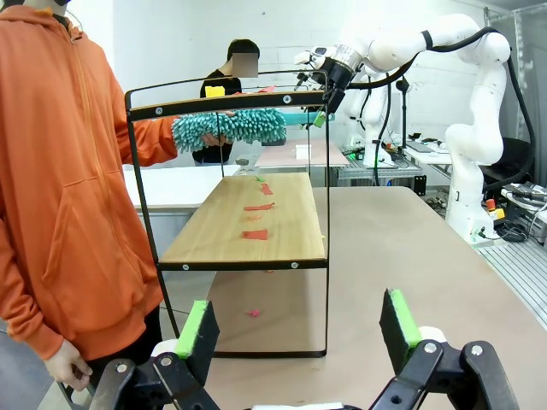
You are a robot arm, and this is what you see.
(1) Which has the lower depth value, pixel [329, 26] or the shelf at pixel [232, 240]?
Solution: the shelf at pixel [232, 240]
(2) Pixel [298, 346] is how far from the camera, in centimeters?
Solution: about 42.2cm
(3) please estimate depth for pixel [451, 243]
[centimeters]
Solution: about 66.8cm
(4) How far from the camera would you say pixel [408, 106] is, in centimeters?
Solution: about 333.5cm
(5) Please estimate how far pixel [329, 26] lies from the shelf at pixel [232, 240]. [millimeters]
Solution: about 3521mm
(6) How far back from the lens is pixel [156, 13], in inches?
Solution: about 80.5in
